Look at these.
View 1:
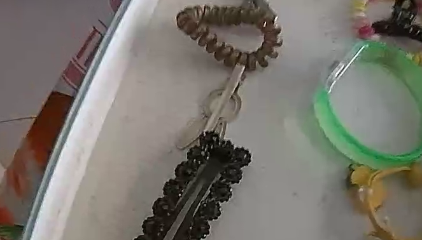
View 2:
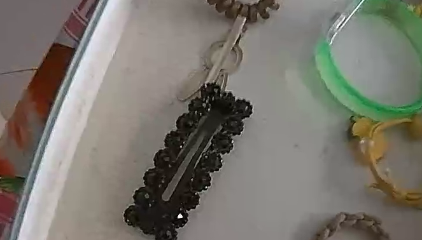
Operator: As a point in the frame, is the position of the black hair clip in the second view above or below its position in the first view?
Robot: above
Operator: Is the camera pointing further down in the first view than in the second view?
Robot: no
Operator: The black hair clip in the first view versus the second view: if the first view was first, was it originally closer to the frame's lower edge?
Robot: yes
